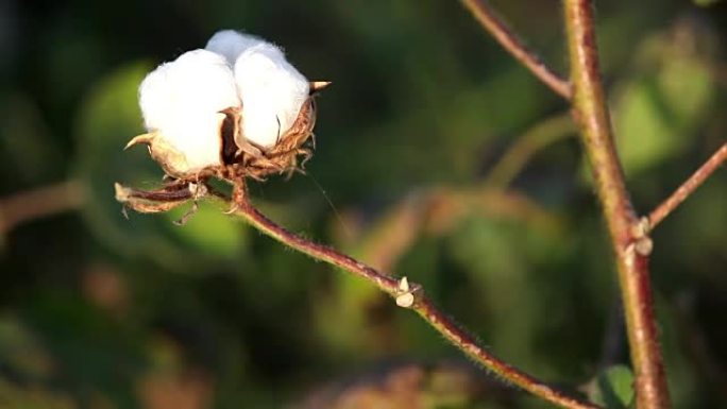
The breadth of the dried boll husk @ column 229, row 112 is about five centimetres.
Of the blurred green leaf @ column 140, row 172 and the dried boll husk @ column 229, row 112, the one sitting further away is the blurred green leaf.
